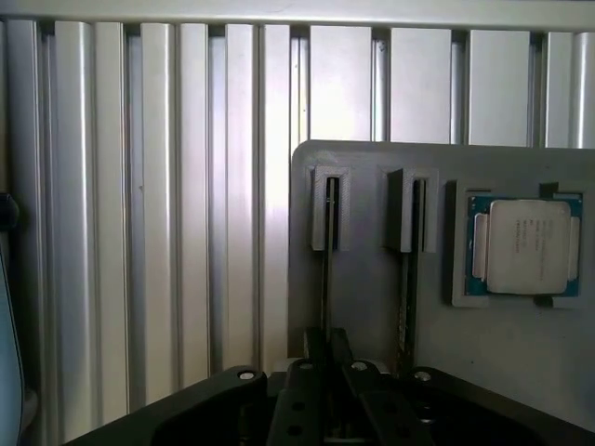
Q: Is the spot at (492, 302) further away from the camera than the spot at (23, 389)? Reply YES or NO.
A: YES.
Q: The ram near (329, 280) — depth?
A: I'd estimate 0.166 m.
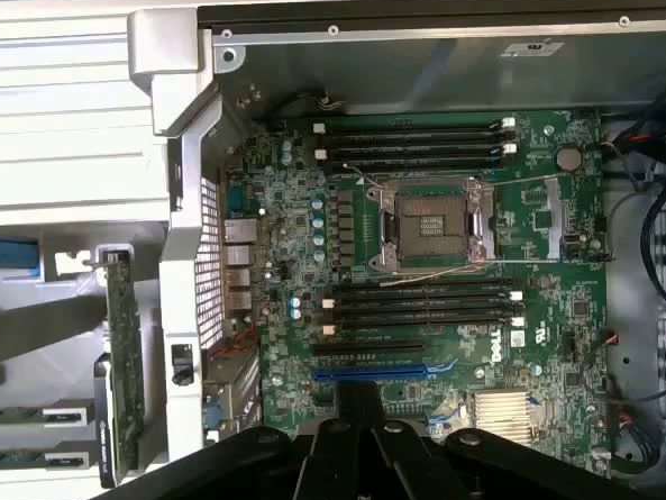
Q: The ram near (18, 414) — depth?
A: I'd estimate 0.357 m.
